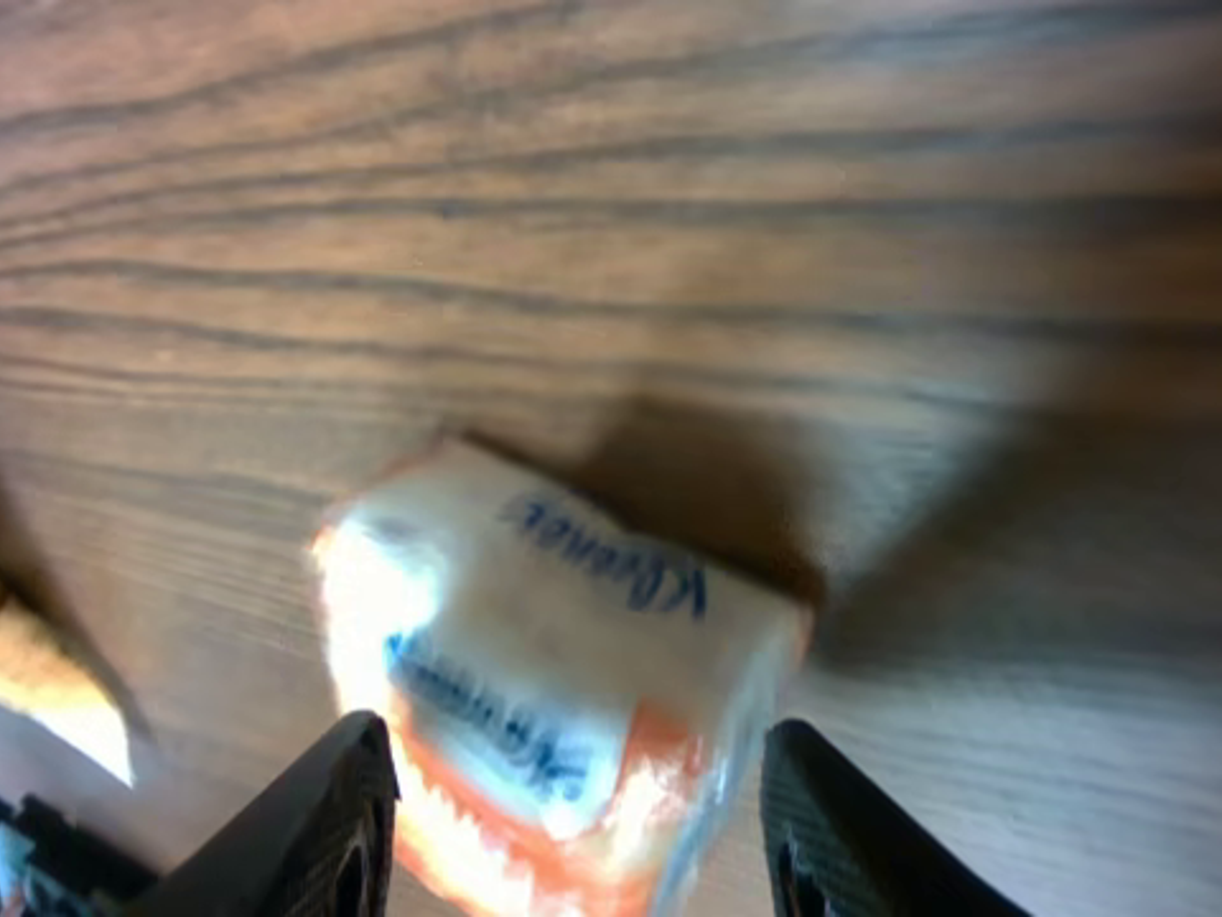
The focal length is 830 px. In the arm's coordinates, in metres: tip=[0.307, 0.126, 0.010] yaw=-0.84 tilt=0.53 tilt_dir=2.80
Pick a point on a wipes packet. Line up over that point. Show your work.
Wipes packet: pixel (568, 661)
Going straight down, the gripper lands at: (596, 758)
Gap right in the image ≈ -0.003 m
Gap up in the image ≈ 0.018 m
Image right, in the arm's axes = (cos(yaw), sin(yaw)) = (cos(-0.84), sin(-0.84)) = (0.667, -0.745)
Image up, in the arm's axes = (-sin(yaw), cos(yaw)) = (0.745, 0.667)
Move = gap right × image right + gap up × image up = -0.003 × (0.667, -0.745) + 0.018 × (0.745, 0.667) = (0.011, 0.014) m
New position = tip + move = (0.307, 0.126) + (0.011, 0.014) = (0.318, 0.140) m
Length of the move = √(0.011² + 0.014²) = 0.018 m
Lined up already (within 0.02 m)? 0.018 < 0.02, so yes
